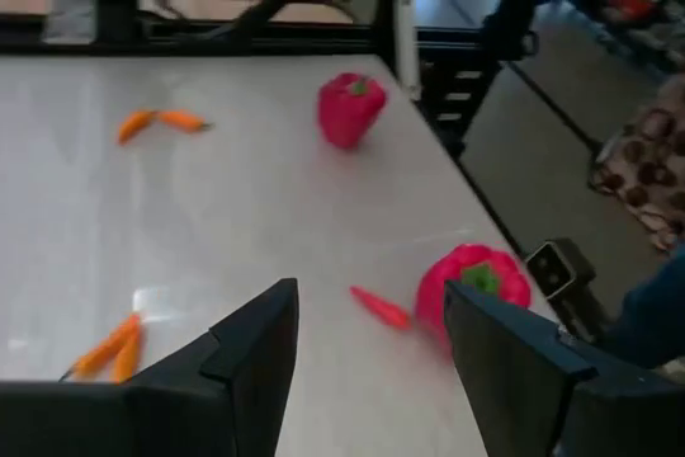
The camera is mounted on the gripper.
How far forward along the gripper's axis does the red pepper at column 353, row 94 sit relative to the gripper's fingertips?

about 35.5 centimetres

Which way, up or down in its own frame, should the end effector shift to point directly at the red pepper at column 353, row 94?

up

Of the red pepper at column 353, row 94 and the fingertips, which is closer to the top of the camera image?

the red pepper at column 353, row 94

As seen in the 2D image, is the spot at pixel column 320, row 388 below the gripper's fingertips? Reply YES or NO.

YES

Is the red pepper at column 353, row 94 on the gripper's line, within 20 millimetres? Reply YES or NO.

NO

